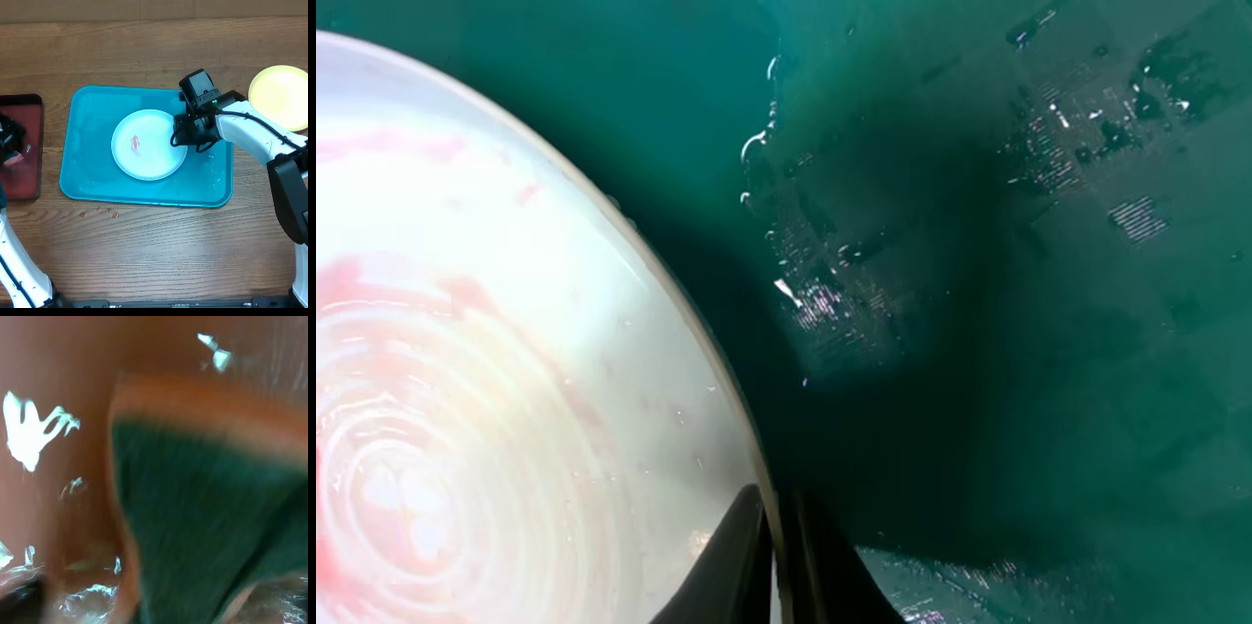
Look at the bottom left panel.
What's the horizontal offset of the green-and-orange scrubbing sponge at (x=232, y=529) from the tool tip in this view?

Right 1.5 centimetres

